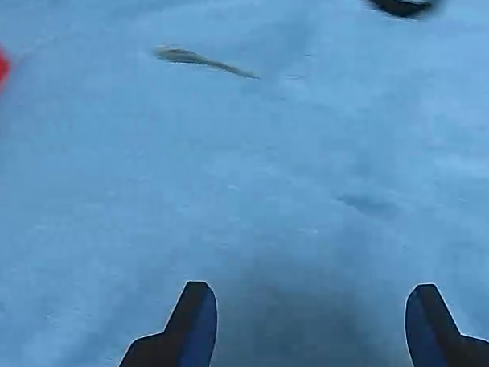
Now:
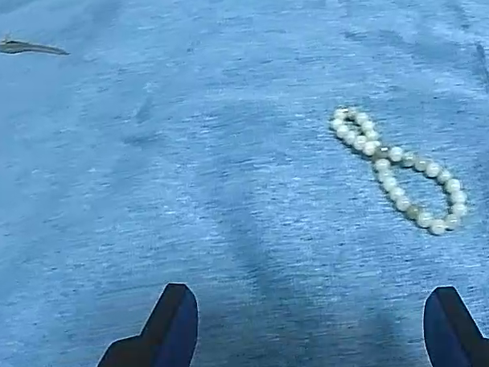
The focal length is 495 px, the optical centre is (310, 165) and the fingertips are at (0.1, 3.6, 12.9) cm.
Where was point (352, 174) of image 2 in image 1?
out of view
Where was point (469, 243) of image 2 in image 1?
out of view
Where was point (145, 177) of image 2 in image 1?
[381, 252]
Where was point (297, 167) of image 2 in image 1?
out of view
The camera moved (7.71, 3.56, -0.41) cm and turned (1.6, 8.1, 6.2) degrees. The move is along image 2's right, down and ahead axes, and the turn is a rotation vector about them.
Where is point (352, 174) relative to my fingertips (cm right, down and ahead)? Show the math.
Same point in image 1: out of view, so can't triangulate
Depth by eye ≈ 19.8 cm
Right of the camera = (x - centre x) × depth / focal length = (352 - 310) × 19.8 / 495 = 1.7 cm
Down from the camera = (y - centre y) × depth / focal length = (174 - 165) × 19.8 / 495 = 0.4 cm
From the fingertips = (right, down, depth) - fingertips = (1.7, 0.4, 19.8) - (0.1, 3.6, 12.9) = (1.6, -3.2, 6.9) cm
Between the fingers? no
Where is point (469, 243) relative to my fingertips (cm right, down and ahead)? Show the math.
Same point in image 1: out of view, so can't triangulate
Depth by eye ≈ 16.8 cm
Right of the camera ≈ 5.6 cm
Down from the camera ≈ 2.8 cm
From the fingertips = (right, down, depth) - fingertips = (5.6, 2.8, 16.8) - (0.1, 3.6, 12.9) = (5.5, -0.8, 3.9) cm
Between the fingers? no
